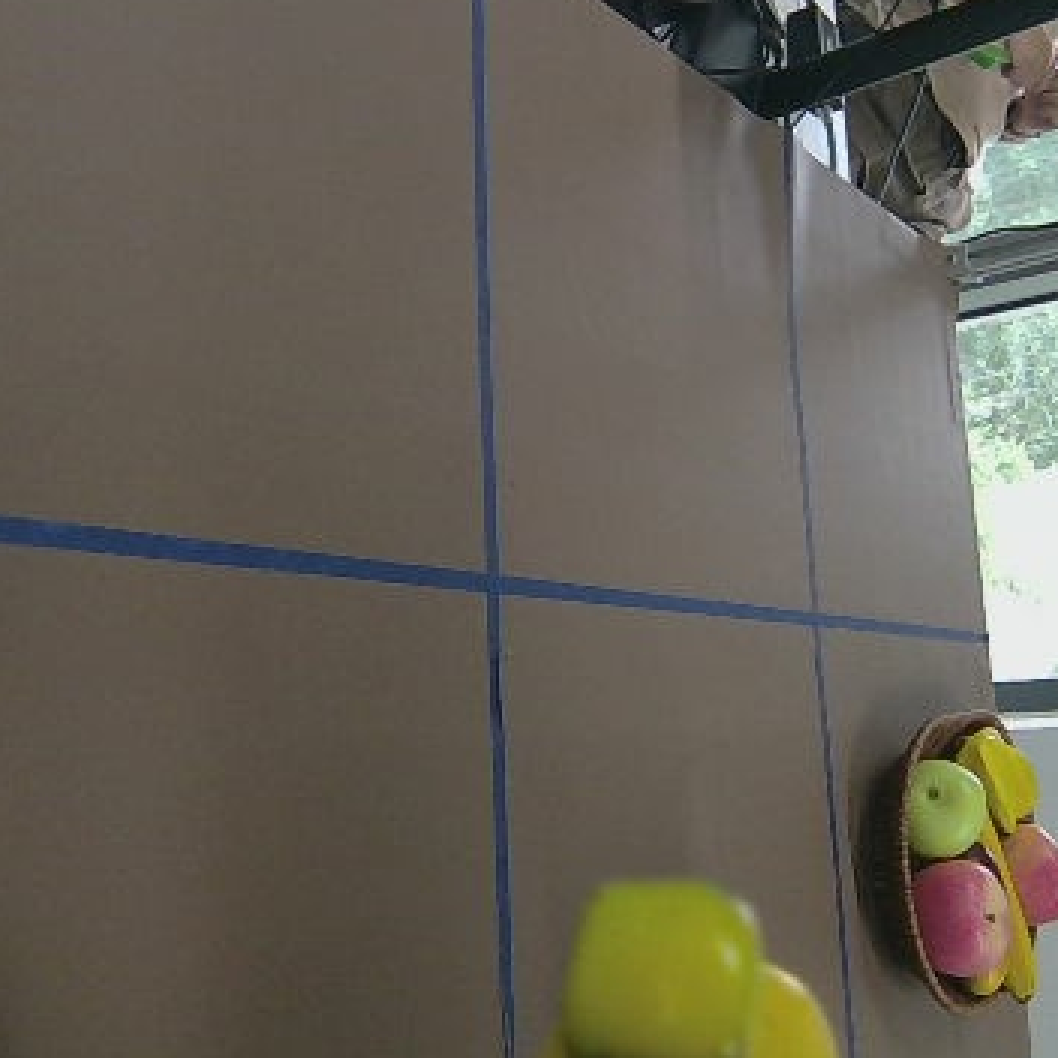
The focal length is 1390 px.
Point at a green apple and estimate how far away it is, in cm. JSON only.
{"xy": [945, 807], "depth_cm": 108.8}
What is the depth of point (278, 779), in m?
0.595
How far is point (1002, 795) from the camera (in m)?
1.177
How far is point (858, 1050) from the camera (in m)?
1.011
